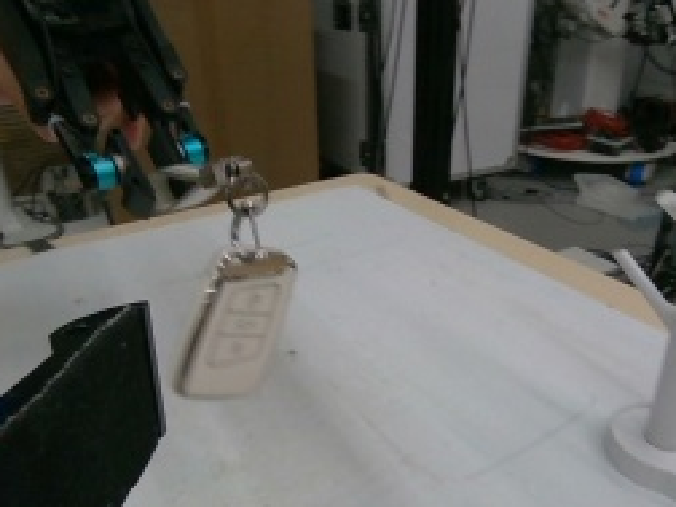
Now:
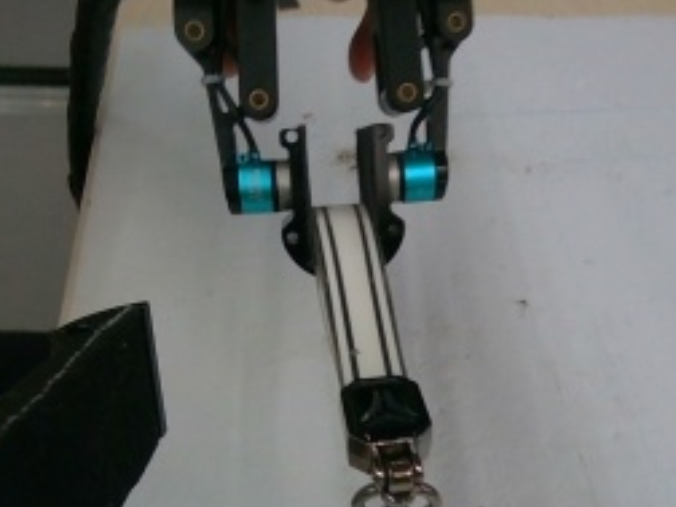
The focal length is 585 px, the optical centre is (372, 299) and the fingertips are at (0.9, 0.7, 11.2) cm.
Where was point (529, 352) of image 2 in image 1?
[308, 377]
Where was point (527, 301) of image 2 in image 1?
[295, 351]
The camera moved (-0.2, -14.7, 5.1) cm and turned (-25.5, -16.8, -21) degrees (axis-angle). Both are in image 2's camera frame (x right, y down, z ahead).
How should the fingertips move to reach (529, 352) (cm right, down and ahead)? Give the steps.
In image 1: (308, 377)
Lens distortion: small
With the camera's turn undone = (308, 377) rotated by (25.5, 16.8, 21) degrees = (506, 117)
Disparity in y = 117 - 352 = -235 px
Pixels from centre = 117 - 299 = -182 px
Depth = (focal length * move down - pixels from centre * move ahead) / disparity = (585 * (-14.7) - (-182) * 5.1) / (-235) = (-8599.5 - (-928.2)) / (-235) = -7671.3 / (-235) = 32.6 cm
Right of the camera = (x - centre x) * depth / focal length = (529 - 372) * 32.6 / 585 = 8.7 cm
Down from the camera = (y - centre y) * depth / focal length = (352 - 299) * 32.6 / 585 = 3.0 cm
From the fingertips = (right, down, depth) - fingertips = (8.7, 3.0, 32.6) - (0.9, 0.7, 11.2) = (7.8, 2.3, 21.4) cm
Would closing now pinch that exact spot? no
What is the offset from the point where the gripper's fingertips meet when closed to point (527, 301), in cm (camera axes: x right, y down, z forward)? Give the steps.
In image 1: (295, 351)
Lens distortion: small
With the camera's turn undone = (295, 351) rotated by (25.5, 16.8, 21) degrees = (504, 84)
Disparity in y = 84 - 301 = -217 px
Pixels from centre = 84 - 299 = -215 px
Depth = (focal length * move down - pixels from centre * move ahead) / disparity = (585 * (-14.7) - (-215) * 5.1) / (-217) = (-8599.5 - (-1096.5)) / (-217) = -7503 / (-217) = 34.6 cm
Right of the camera = (x - centre x) * depth / focal length = (527 - 372) * 34.6 / 585 = 9.2 cm
Down from the camera = (y - centre y) * depth / focal length = (301 - 299) * 34.6 / 585 = 0.1 cm
From the fingertips = (right, down, depth) - fingertips = (9.2, 0.1, 34.6) - (0.9, 0.7, 11.2) = (8.3, -0.6, 23.4) cm
Would closing now pinch that exact spot? no
